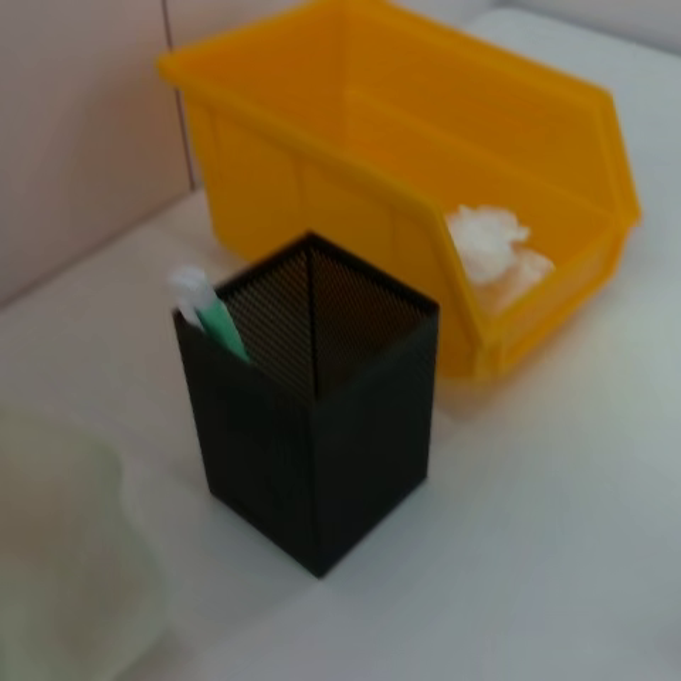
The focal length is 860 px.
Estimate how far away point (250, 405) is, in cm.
31.2
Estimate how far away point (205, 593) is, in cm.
35.3
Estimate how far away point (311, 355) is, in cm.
39.8
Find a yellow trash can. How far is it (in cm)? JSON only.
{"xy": [351, 119], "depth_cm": 55.0}
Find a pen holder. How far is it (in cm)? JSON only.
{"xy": [314, 429], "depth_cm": 29.5}
